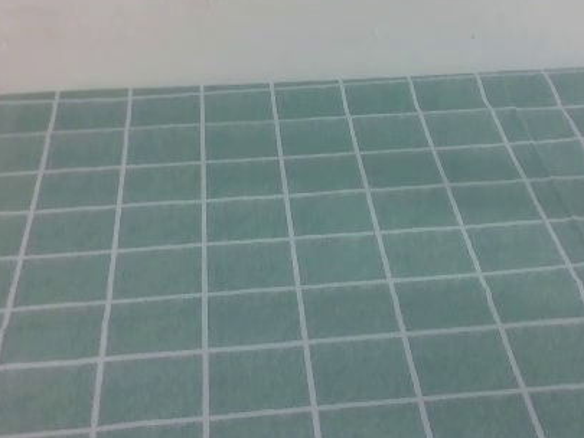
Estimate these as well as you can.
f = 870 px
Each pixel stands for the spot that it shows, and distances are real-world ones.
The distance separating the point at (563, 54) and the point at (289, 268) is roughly 30.8 centimeters.
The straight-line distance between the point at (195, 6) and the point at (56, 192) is 16.7 centimeters.
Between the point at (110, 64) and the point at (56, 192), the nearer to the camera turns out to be the point at (56, 192).
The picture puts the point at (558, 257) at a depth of 48.3 centimeters.
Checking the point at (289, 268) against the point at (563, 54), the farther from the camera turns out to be the point at (563, 54).
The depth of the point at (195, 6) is 61.5 centimeters.
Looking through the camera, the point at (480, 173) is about 55.1 centimeters away.
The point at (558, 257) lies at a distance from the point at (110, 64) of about 34.2 centimeters.
